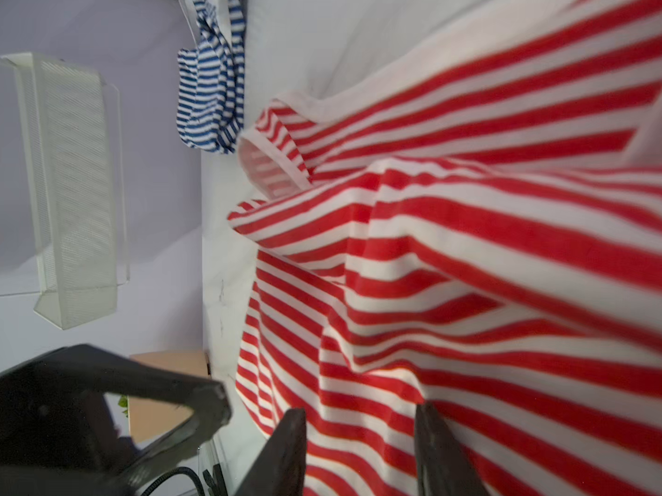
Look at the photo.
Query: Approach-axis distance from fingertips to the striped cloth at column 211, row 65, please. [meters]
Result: 0.334
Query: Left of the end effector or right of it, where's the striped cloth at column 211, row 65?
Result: left
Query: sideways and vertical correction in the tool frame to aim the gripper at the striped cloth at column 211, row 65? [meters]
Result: left: 0.165 and up: 0.101
